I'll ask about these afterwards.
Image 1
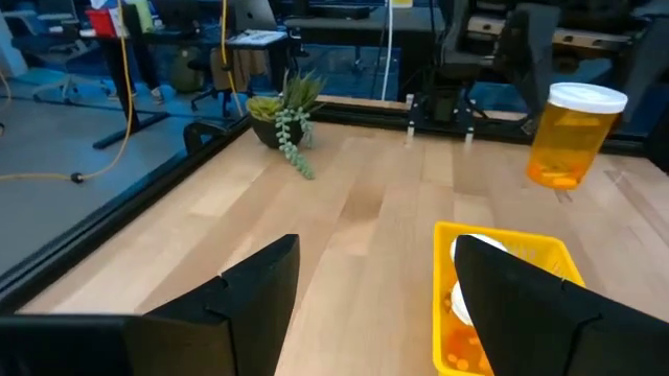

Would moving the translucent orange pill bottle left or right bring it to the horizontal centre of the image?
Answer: Left.
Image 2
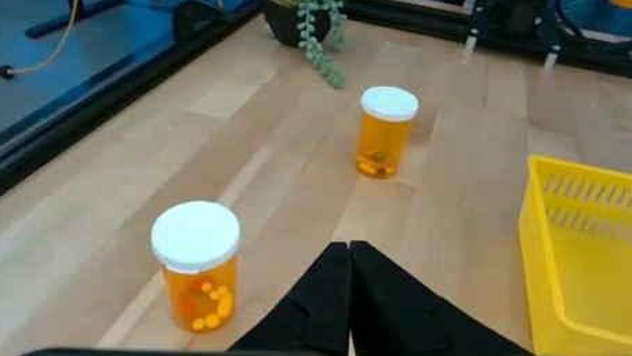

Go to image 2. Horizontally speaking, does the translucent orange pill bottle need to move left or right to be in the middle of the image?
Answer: Right.
